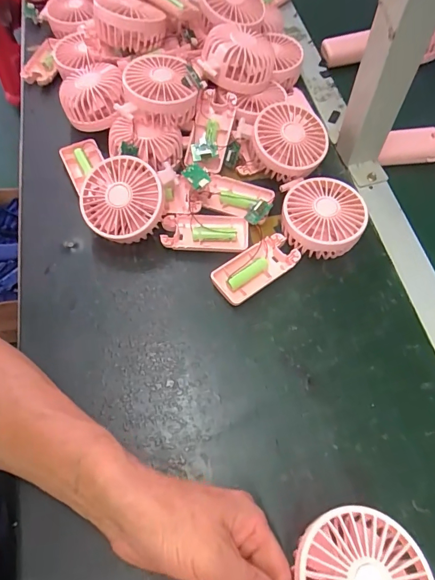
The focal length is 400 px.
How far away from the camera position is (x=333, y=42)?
61.7 centimetres

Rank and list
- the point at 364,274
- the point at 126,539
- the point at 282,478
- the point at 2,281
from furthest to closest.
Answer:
the point at 2,281
the point at 364,274
the point at 282,478
the point at 126,539

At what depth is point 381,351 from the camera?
1.286 feet

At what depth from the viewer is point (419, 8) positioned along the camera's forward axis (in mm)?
349

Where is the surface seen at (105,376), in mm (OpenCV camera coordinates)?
(-105, 81, 378)

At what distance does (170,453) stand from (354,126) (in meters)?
0.406

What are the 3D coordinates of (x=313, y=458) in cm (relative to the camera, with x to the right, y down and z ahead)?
(8.3, 14.6, 34.7)

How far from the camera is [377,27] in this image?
0.385m

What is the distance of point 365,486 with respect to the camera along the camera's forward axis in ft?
1.110

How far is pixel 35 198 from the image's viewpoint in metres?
0.472

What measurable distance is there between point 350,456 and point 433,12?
1.308ft

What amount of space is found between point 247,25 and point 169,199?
25.0cm

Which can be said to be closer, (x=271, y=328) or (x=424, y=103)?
(x=271, y=328)

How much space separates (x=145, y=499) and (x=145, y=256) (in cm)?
25.5

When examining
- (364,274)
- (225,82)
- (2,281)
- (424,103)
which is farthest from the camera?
(2,281)

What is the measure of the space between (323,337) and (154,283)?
0.599 ft

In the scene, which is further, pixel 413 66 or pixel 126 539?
pixel 413 66

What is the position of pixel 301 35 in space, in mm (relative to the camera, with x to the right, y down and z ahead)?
(134, -404, 636)

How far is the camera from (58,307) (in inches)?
16.05

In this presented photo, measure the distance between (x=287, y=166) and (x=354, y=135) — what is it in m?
0.097

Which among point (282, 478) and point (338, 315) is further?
point (338, 315)

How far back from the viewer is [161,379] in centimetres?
37.9

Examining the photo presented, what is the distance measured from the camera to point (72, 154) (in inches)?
19.45
